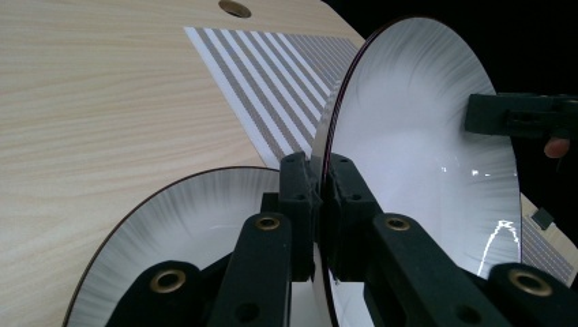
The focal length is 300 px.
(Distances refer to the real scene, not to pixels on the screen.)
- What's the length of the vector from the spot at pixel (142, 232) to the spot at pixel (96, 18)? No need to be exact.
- About 0.26 meters.
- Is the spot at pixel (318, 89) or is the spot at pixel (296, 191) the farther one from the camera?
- The spot at pixel (318, 89).
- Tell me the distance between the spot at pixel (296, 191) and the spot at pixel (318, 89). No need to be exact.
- About 0.31 meters.
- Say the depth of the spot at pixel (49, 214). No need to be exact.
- About 0.18 meters.
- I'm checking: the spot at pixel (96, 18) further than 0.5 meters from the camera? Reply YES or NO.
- NO.
